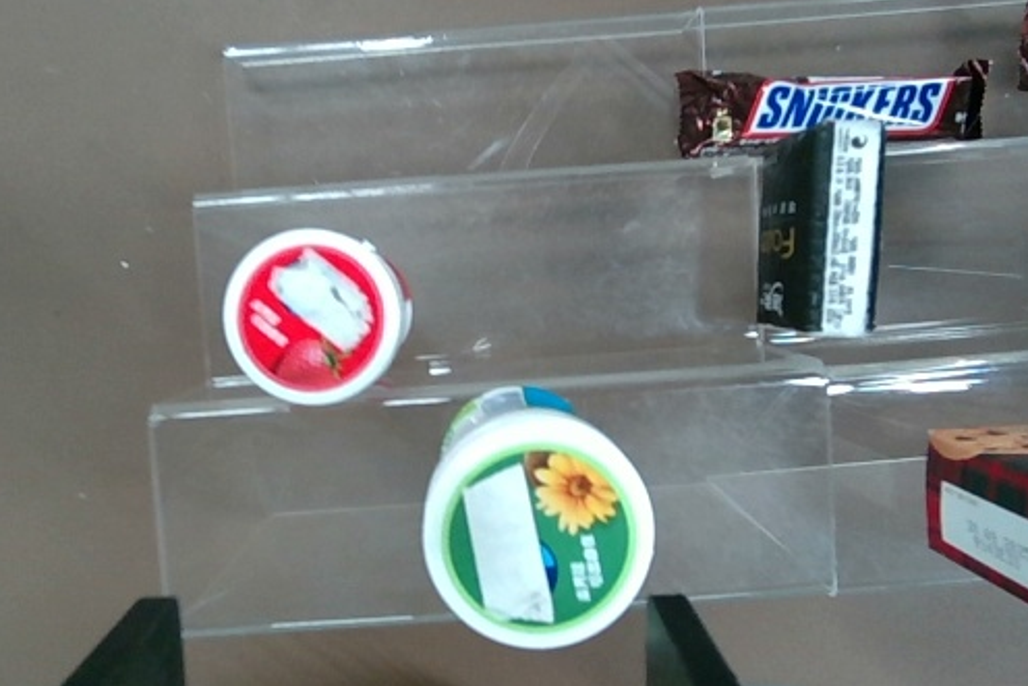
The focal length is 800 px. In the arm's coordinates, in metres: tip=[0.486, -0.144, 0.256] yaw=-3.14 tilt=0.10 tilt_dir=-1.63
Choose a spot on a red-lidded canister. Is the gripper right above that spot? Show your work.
Red-lidded canister: at (316, 309)
Where the gripper would land: (425, 556)
Offset right in the picture ≈ -0.036 m
Offset up in the picture ≈ 0.058 m
Picture right, in the arm's axes = (cos(yaw), sin(yaw)) = (cos(-3.14), sin(-3.14)) = (-1.000, -0.002)
Picture up, in the arm's axes = (-sin(yaw), cos(yaw)) = (0.002, -1.000)
Move = offset right · picture right + offset up · picture up = -0.036 · (-1.000, -0.002) + 0.058 · (0.002, -1.000) = (0.036, -0.058) m
Goal = tip + move = (0.486, -0.144) + (0.036, -0.058) = (0.522, -0.202) m
Length of the move = √(0.036² + (-0.058)²) = 0.068 m
Lined up (within 0.02 m)? 0.068 ≥ 0.02, so no
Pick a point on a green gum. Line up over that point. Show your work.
Green gum: at (541, 527)
Where the gripper would land: (425, 556)
Offset right in the picture ≈ 0.027 m
Offset up in the picture ≈ 0.007 m
Picture right, in the arm's axes = (cos(yaw), sin(yaw)) = (cos(-3.14), sin(-3.14)) = (-1.000, -0.002)
Picture up, in the arm's axes = (-sin(yaw), cos(yaw)) = (0.002, -1.000)
Move = offset right · picture right + offset up · picture up = 0.027 · (-1.000, -0.002) + 0.007 · (0.002, -1.000) = (-0.027, -0.007) m
Goal = tip + move = (0.486, -0.144) + (-0.027, -0.007) = (0.459, -0.151) m
Length of the move = √((-0.027)² + (-0.007)²) = 0.028 m
Lined up before moving (within 0.02 m)? 0.028 ≥ 0.02, so no
